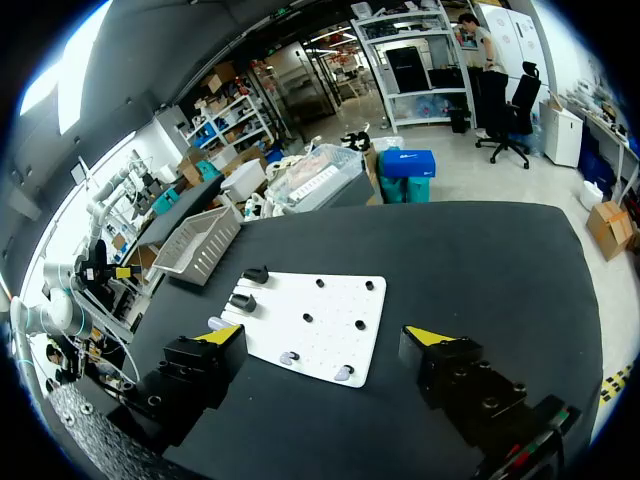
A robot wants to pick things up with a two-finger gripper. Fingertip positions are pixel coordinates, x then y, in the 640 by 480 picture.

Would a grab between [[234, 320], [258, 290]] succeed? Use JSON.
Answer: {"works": true}

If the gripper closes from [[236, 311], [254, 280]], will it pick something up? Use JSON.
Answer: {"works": false, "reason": "blocked"}

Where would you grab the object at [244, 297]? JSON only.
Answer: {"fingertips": [[234, 315], [262, 294]]}

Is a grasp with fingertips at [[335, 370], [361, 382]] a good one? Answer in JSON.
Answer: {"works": true}

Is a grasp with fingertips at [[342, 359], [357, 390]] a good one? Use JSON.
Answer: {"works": true}

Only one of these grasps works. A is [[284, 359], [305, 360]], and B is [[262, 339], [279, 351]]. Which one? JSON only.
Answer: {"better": "A", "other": "misses"}

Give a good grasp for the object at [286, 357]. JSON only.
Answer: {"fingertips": [[287, 350], [300, 371]]}

